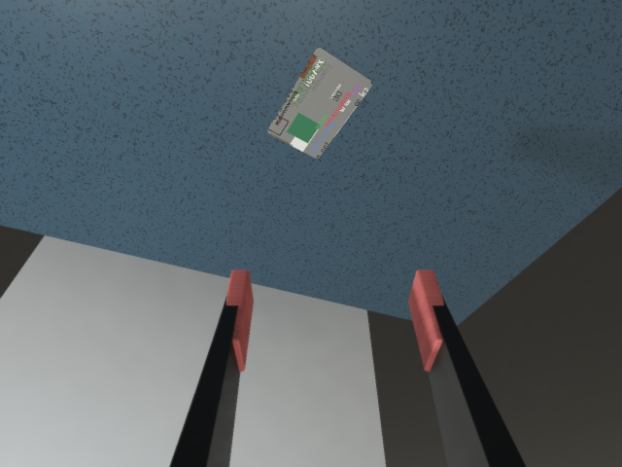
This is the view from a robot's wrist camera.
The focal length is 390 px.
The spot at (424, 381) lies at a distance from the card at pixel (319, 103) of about eighty-two inches.
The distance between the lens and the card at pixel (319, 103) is thirteen inches.
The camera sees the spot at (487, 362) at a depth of seventy-six inches.
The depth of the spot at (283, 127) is thirteen inches.
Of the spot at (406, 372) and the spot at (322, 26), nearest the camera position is the spot at (322, 26).
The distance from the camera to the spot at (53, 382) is twenty-two inches.
